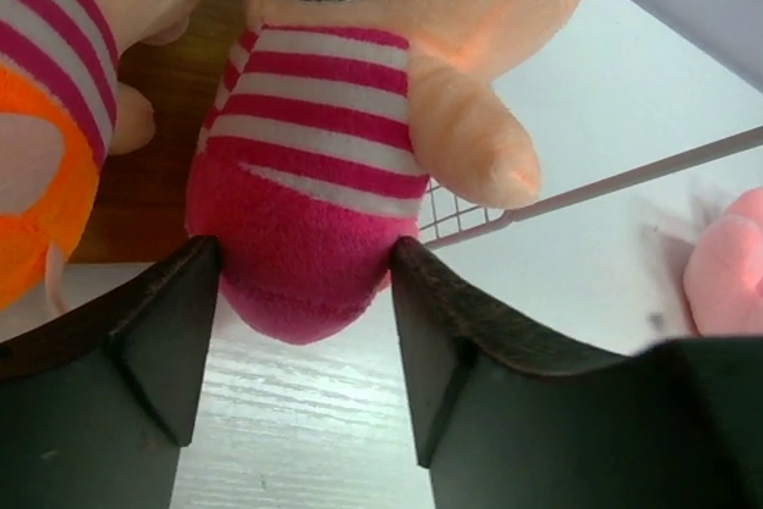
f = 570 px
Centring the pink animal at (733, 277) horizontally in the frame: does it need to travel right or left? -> left
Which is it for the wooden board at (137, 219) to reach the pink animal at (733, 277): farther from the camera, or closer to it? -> farther
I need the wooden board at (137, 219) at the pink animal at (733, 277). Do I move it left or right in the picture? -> right
